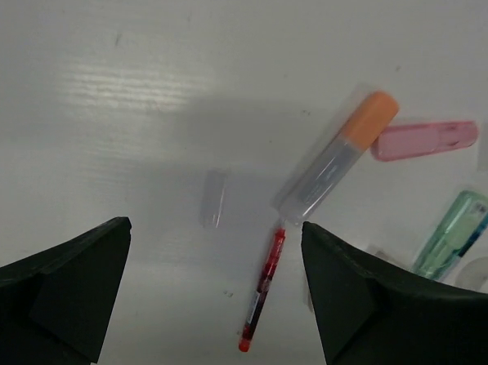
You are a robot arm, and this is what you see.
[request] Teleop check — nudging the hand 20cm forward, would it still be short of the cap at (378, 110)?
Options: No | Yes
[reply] No
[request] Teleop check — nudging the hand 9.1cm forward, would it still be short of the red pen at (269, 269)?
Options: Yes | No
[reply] No
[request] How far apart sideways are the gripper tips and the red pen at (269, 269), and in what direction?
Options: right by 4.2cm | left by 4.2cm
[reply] right by 4.2cm
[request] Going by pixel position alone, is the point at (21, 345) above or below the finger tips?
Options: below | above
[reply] below
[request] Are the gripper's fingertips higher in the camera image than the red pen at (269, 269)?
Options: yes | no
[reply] yes
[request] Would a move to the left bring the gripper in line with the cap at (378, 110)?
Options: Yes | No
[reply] No
